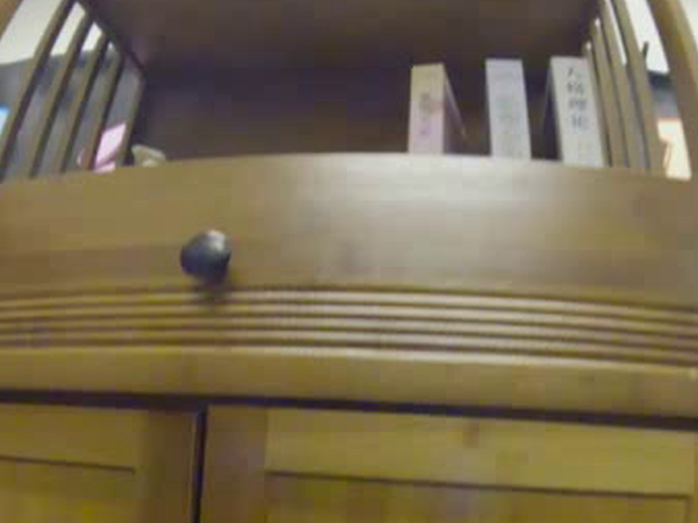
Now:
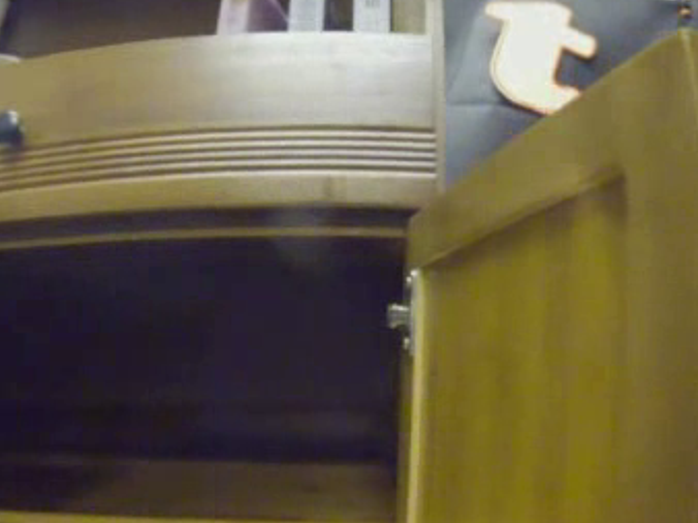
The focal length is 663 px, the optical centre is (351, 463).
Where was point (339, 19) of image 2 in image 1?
[546, 141]
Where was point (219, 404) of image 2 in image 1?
out of view
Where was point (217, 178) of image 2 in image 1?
[504, 363]
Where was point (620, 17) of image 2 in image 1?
out of view
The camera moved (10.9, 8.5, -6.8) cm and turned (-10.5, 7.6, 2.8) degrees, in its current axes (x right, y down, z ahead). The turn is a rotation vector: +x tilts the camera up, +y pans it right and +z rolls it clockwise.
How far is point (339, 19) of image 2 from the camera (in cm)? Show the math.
Match in image 1: (546, 141)
Lens distortion: too large to triangulate
Estimated depth ≈ 59.6 cm
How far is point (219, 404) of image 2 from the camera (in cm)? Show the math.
Match in image 1: out of view, so can't triangulate
Estimated depth ≈ 69.9 cm
